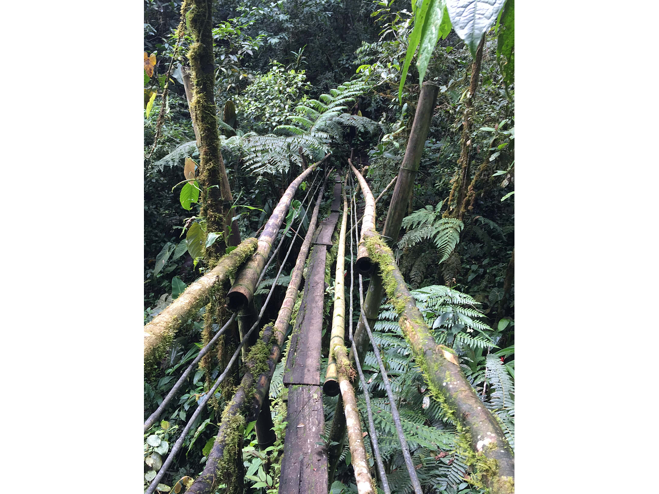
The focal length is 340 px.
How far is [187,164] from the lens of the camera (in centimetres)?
185

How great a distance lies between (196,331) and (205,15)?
11.0ft

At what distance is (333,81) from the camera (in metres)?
7.09

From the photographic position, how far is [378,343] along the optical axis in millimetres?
2180

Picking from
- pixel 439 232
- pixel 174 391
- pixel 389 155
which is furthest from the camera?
pixel 389 155

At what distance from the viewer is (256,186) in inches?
189

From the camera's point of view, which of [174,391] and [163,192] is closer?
[174,391]

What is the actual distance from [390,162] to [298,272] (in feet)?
6.10

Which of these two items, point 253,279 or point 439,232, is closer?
point 253,279

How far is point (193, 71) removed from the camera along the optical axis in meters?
1.72

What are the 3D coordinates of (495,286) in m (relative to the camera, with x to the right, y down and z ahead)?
(1.51, 0.36, 3.08)

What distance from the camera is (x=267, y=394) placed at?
1396 mm

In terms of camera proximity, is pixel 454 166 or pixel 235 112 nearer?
pixel 454 166

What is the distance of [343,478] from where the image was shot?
1.97 meters

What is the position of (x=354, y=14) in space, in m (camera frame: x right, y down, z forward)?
(0.55, -5.05, 7.33)

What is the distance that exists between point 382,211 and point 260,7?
6.03 m

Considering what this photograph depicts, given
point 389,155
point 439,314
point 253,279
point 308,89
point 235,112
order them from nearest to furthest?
point 253,279 → point 439,314 → point 389,155 → point 235,112 → point 308,89

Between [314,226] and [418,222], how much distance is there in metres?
1.05

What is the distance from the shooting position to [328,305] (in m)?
2.60

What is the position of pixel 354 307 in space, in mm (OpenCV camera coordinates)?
(259, 618, 3469)

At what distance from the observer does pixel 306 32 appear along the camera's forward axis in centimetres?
731

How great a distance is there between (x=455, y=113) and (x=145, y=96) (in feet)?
8.19

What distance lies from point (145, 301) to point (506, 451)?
17.8 ft
